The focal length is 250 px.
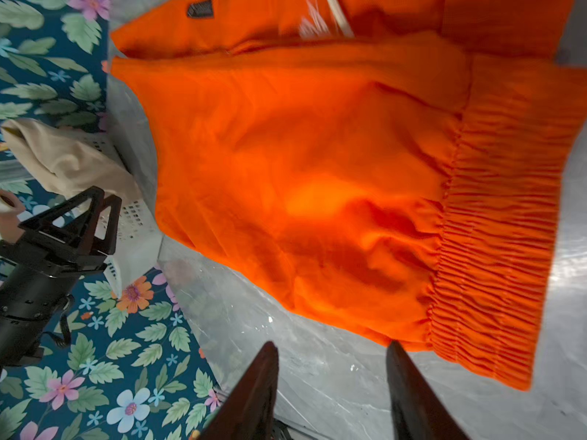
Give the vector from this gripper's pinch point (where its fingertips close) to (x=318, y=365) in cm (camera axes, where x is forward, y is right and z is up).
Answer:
(23.4, 2.3, -13.2)

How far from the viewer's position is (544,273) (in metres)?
0.093

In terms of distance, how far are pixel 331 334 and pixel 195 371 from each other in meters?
0.694

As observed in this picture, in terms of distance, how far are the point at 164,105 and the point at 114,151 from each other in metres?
0.377

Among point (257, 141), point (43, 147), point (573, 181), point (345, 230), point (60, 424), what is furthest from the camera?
point (60, 424)

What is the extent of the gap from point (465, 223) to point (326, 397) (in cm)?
32.4

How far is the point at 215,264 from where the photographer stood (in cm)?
46.5

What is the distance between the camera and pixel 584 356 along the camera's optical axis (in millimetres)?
119

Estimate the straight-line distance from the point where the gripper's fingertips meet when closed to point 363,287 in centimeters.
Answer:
8.2

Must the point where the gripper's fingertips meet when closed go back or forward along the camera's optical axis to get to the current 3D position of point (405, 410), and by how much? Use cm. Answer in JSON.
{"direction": "back", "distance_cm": 2.8}

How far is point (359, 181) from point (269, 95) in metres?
0.103

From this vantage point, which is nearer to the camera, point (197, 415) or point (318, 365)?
point (318, 365)

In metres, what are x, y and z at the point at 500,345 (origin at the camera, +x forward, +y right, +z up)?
(0.109, 0.102, -0.058)

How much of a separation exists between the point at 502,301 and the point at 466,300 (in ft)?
0.052

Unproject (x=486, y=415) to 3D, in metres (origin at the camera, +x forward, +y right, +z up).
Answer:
(0.176, 0.150, -0.144)

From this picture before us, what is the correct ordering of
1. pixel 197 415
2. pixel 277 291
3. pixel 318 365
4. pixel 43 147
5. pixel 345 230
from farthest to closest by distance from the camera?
pixel 197 415 → pixel 43 147 → pixel 318 365 → pixel 277 291 → pixel 345 230

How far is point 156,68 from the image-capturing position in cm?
30.9

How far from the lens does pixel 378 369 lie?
24.6 centimetres

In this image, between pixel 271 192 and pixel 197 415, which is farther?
pixel 197 415

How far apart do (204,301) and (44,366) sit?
1.367 feet

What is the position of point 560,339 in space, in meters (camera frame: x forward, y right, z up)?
(0.125, 0.157, -0.067)

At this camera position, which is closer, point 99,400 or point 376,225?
point 376,225

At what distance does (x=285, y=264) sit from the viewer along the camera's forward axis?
249mm

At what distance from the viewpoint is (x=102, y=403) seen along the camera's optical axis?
700 mm

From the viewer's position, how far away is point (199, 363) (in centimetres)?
82.0

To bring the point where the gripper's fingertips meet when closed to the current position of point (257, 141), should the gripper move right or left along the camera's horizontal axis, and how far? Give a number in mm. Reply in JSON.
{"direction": "left", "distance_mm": 43}

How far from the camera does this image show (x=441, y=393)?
0.656 ft
